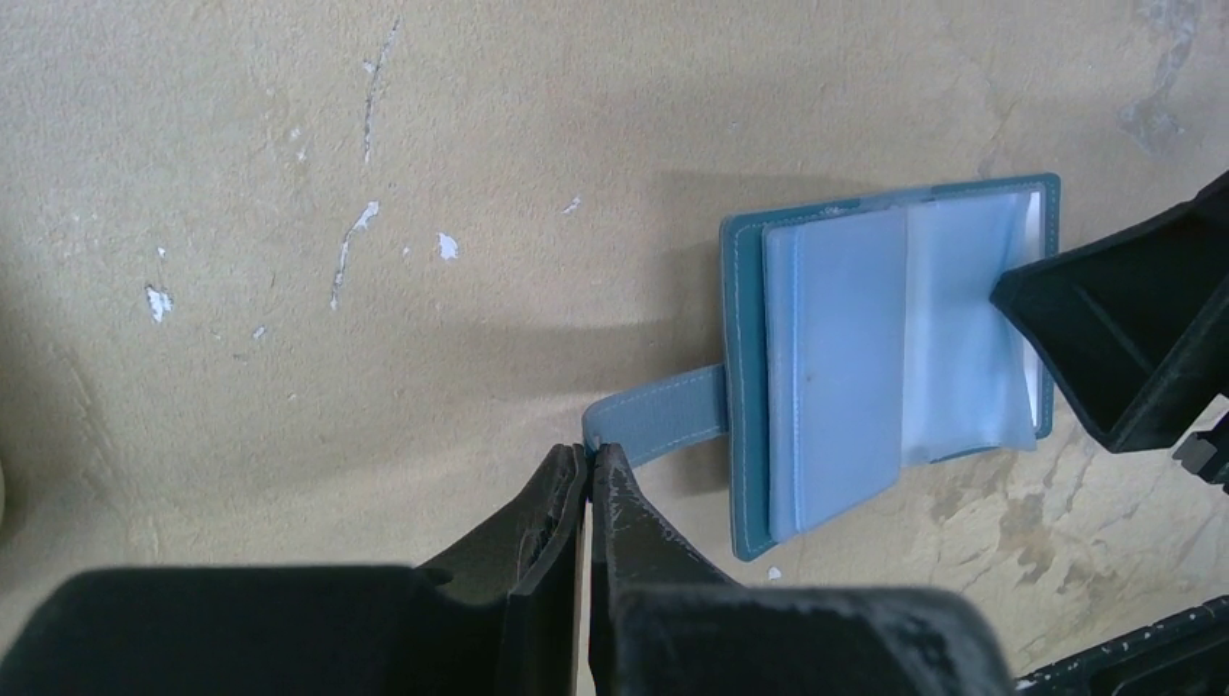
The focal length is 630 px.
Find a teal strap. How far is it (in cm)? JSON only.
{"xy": [658, 416], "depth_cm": 18.2}
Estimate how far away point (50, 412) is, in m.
0.151
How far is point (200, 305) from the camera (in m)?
0.155
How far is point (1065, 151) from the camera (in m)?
0.230
